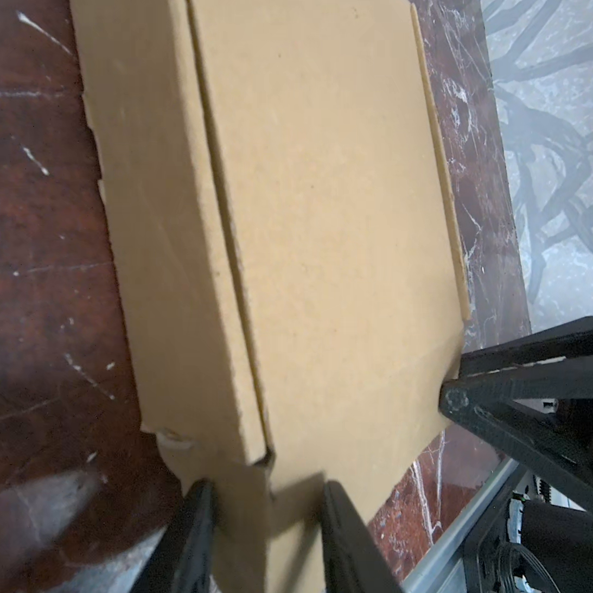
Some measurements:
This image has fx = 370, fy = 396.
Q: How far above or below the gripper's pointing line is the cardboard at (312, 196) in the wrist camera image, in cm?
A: up 6.3
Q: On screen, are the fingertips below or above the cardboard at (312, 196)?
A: below
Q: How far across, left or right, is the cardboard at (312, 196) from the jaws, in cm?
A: right 1.3
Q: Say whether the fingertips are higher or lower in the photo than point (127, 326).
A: lower
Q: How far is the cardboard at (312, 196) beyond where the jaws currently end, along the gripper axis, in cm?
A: 4.6
